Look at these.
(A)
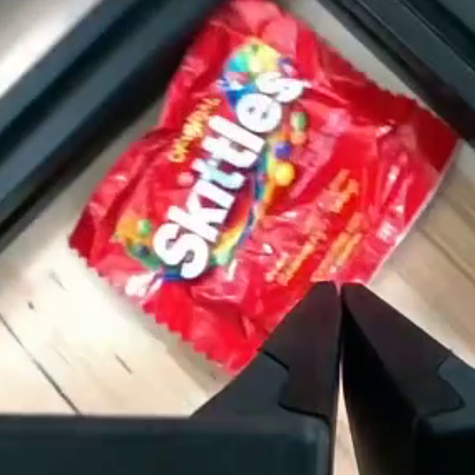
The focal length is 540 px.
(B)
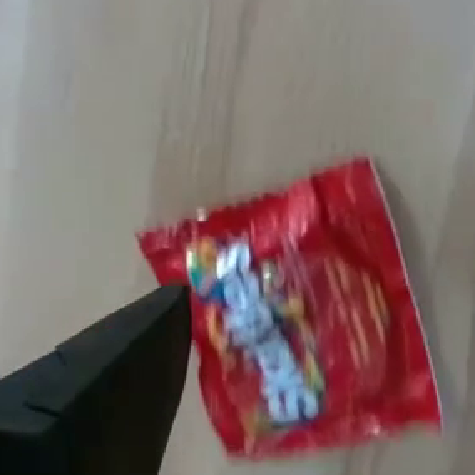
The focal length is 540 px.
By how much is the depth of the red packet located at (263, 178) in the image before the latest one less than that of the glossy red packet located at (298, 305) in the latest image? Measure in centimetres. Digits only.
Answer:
2.5
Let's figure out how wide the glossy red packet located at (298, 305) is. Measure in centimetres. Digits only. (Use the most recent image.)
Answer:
6.8
